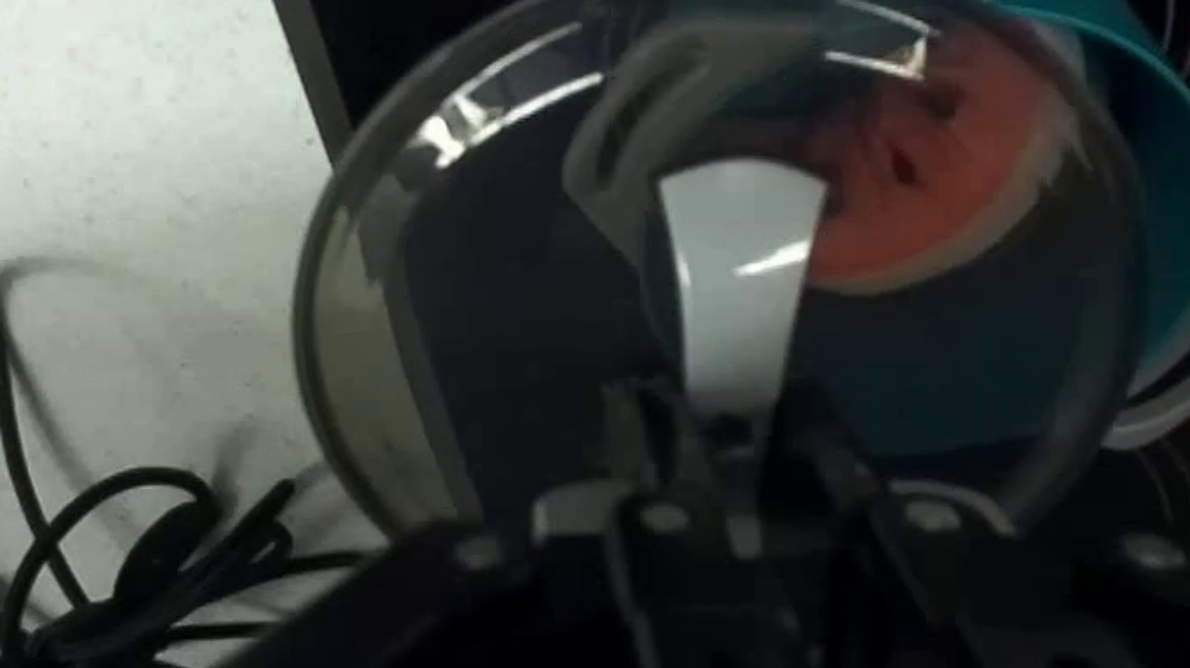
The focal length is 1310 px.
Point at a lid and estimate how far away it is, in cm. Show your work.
Pixel: (518, 226)
Edges: (305, 253), (1139, 227)
Apparent span = √((1139 - 305)² + (253 - 227)²) = 834 px
True span ≈ 10.1 cm
Distance from the camera = focal length × true span / apparent span = 1310 × 10.1 / 834 = 15.9 cm
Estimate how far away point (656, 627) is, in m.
0.102
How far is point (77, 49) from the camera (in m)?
0.357
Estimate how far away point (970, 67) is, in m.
0.144
